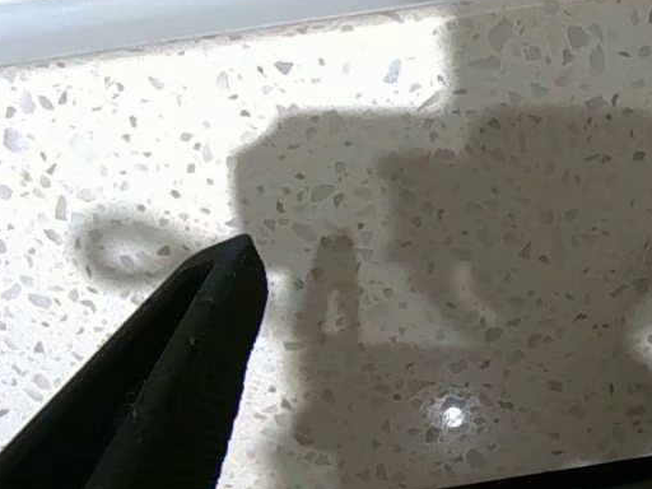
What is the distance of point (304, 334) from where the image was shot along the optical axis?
0.721 feet

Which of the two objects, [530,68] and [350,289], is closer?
[530,68]

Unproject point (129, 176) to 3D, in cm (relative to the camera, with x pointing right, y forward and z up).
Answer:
(-4.4, 20.9, 1.5)

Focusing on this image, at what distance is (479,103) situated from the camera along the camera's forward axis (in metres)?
0.195

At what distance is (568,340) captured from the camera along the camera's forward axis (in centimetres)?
21.4

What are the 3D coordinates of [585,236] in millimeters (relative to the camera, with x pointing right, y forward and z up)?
(65, 204, 2)

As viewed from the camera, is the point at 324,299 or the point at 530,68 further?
the point at 324,299

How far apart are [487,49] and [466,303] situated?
64 millimetres

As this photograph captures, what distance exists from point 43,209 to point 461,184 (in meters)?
0.099

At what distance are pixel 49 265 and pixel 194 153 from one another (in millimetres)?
47

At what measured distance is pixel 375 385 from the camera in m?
0.223

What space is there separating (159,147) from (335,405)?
0.260 ft

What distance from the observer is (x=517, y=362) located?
0.713 ft

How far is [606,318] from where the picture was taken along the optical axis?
21.1 cm

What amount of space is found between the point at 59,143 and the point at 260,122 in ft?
0.150

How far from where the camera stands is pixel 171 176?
0.208m

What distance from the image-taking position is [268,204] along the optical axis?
208 mm

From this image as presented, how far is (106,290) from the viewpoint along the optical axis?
8.67 inches

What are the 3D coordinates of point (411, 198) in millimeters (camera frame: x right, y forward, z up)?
(21, 204, 11)

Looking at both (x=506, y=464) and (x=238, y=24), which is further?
(x=506, y=464)

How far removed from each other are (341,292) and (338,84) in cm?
5.2
